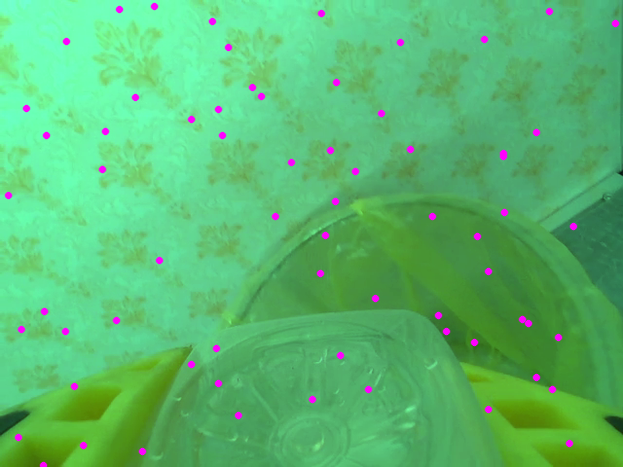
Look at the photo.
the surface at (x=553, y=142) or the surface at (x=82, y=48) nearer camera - The surface at (x=82, y=48).
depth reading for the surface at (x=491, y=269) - 28.8 centimetres.
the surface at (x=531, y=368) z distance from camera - 41.1 centimetres.
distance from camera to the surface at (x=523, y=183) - 50.0 centimetres.
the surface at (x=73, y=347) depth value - 44.1 centimetres.
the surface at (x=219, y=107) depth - 33.0 centimetres.
